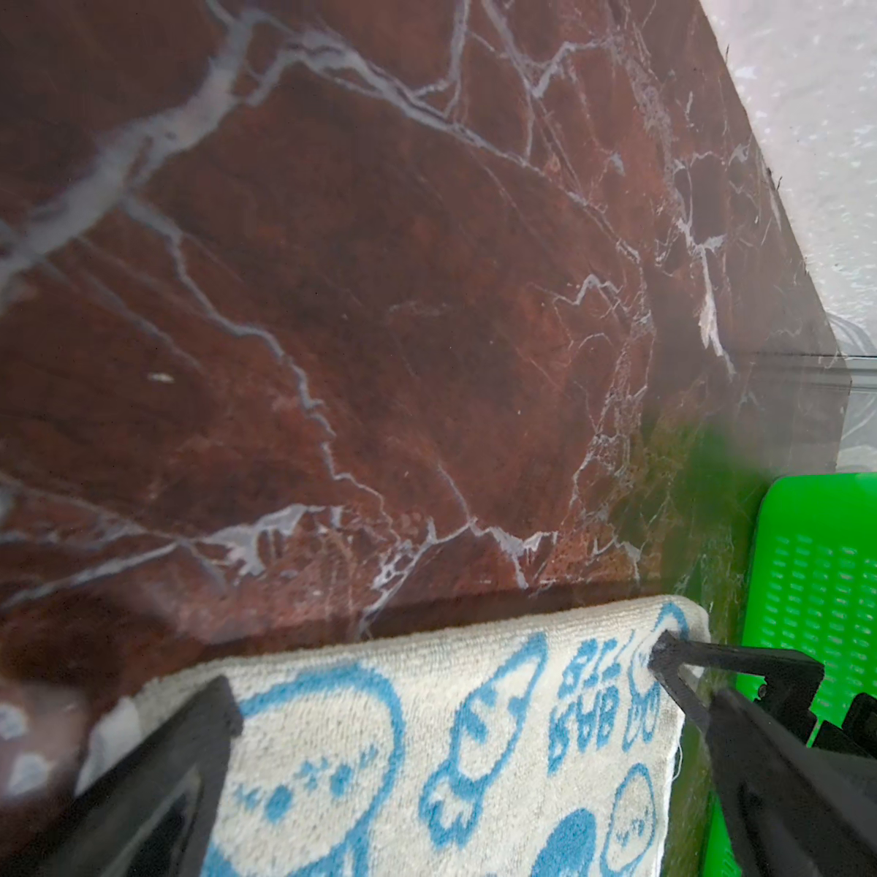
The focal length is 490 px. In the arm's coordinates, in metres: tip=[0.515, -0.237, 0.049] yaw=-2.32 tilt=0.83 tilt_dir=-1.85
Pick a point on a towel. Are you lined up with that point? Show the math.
Towel: at (465, 750)
Where the gripper would land, going straight down: (360, 649)
Gap right in the image ≈ 0.034 m
Gap up in the image ≈ -0.042 m
Image right, in the arm's axes = (cos(yaw), sin(yaw)) = (cos(-2.32), sin(-2.32)) = (-0.681, -0.732)
Image up, in the arm's axes = (-sin(yaw), cos(yaw)) = (0.732, -0.681)
Move = gap right × image right + gap up × image up = 0.034 × (-0.681, -0.732) + (-0.042) × (0.732, -0.681) = (-0.054, 0.004) m
Target = tip + move = (0.515, -0.237) + (-0.054, 0.004) = (0.461, -0.233) m
Distance to move = √((-0.054)² + 0.004²) = 0.054 m
Lined up (within 0.02 m)? 0.054 ≥ 0.02, so no
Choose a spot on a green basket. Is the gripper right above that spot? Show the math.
Green basket: at (826, 604)
Where the gripper would land, going straight down: (360, 649)
Gap right in the image ≈ 0.297 m
Gap up in the image ≈ -0.069 m, after correcting for the viewing angle (in raw pixels, the point is above the landing spot)
Image right, in the arm's axes = (cos(yaw), sin(yaw)) = (cos(-2.32), sin(-2.32)) = (-0.681, -0.732)
Image up, in the arm's axes = (-sin(yaw), cos(yaw)) = (0.732, -0.681)
Move = gap right × image right + gap up × image up = 0.297 × (-0.681, -0.732) + (-0.069) × (0.732, -0.681) = (-0.253, -0.170) m
Target = tip + move = (0.515, -0.237) + (-0.253, -0.170) = (0.262, -0.407) m
Distance to move = √((-0.253)² + (-0.170)²) = 0.305 m
Lined up (within 0.02 m)? 0.305 ≥ 0.02, so no
